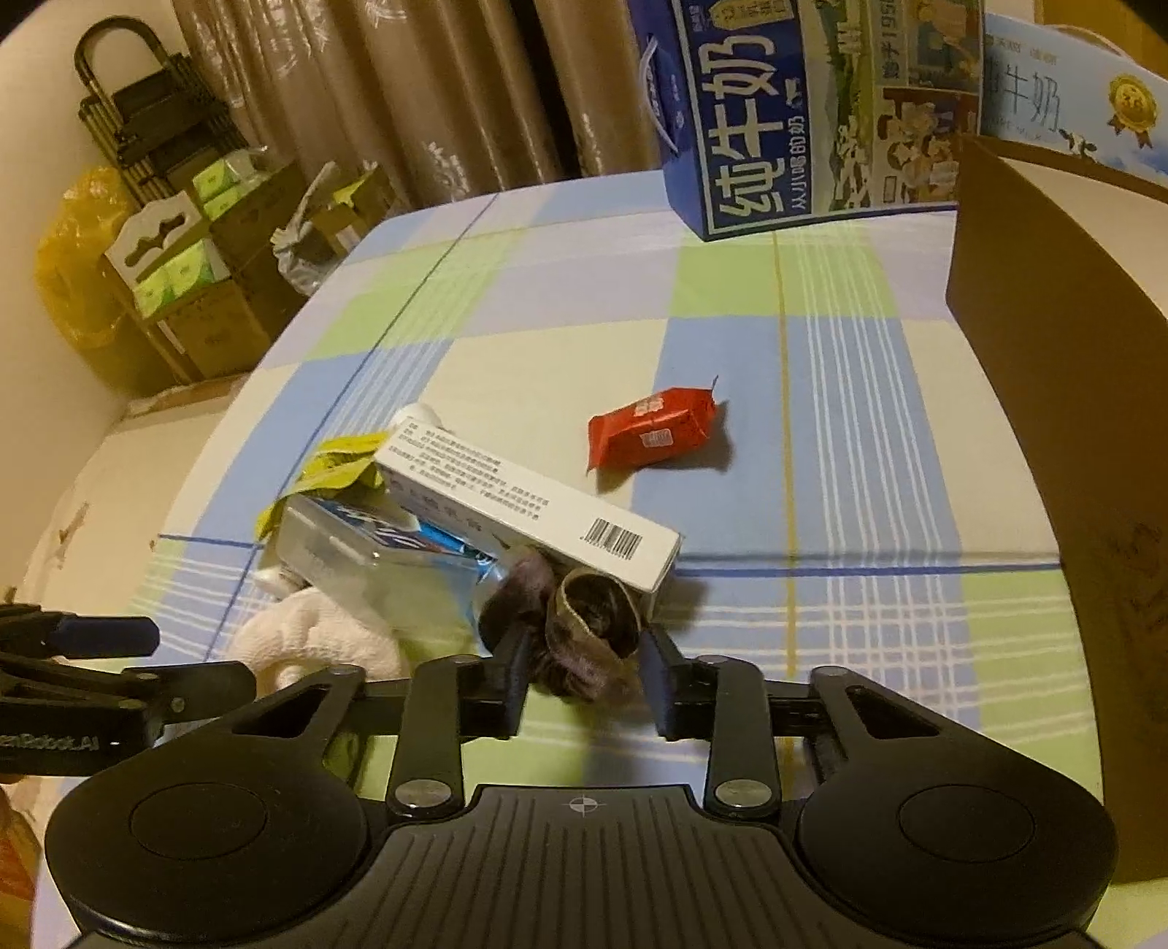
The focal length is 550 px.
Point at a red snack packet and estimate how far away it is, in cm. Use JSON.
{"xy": [671, 423], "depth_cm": 23.2}
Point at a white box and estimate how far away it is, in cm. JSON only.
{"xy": [456, 485], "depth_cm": 20.5}
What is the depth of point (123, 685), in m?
0.11
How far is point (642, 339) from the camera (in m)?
0.31
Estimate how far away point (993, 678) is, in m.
0.15
